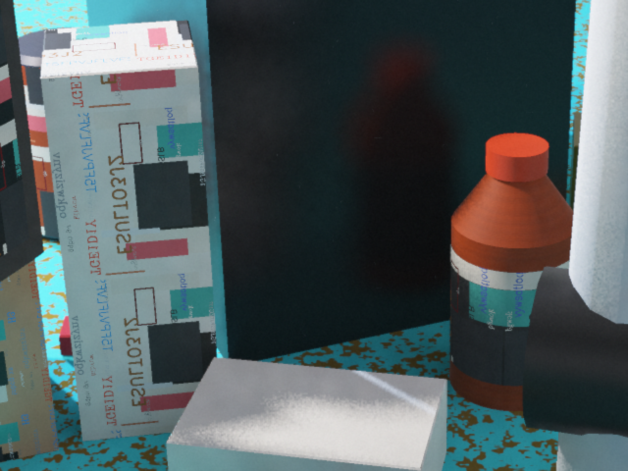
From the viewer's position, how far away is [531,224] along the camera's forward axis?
713mm

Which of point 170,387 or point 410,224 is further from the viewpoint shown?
point 410,224

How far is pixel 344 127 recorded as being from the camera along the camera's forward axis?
76.3cm

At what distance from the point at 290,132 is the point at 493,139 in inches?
4.03

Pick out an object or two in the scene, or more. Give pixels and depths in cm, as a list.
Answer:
- bottle [502, 268]: 71.7 cm

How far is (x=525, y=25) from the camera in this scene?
2.545ft

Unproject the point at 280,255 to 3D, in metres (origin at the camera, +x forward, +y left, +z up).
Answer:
(0.781, 0.018, -0.011)

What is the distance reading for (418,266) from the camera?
81.4 cm

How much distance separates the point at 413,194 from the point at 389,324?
0.253 ft

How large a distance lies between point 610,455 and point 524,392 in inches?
1.69

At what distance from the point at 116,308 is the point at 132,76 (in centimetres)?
11.7

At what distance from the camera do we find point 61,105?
66.0 centimetres

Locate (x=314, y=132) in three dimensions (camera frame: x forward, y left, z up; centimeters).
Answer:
(75.8, 0.0, 5.2)

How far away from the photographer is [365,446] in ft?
2.14

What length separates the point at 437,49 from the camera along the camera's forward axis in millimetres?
763

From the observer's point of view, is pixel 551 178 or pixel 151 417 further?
pixel 551 178

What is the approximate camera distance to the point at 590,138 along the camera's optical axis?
545 mm

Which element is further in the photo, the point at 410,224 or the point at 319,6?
the point at 410,224
